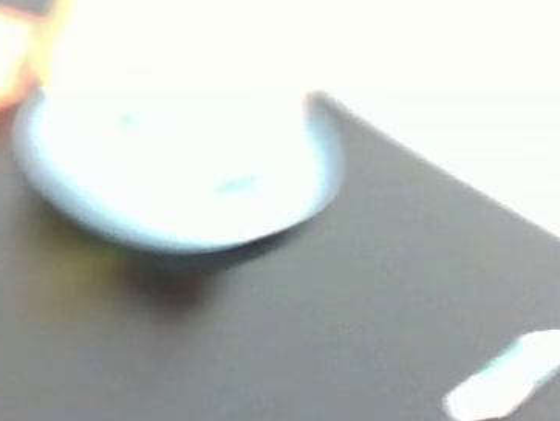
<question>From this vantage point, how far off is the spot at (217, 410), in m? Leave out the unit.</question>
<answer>0.479</answer>
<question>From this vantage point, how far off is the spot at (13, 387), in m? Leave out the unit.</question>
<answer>0.455</answer>
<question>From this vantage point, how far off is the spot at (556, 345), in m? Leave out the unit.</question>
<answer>0.588</answer>
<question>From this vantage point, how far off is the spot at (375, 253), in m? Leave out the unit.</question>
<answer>0.607</answer>
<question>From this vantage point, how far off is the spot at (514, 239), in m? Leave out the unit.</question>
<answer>0.661</answer>
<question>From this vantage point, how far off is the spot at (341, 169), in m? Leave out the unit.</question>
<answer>0.662</answer>
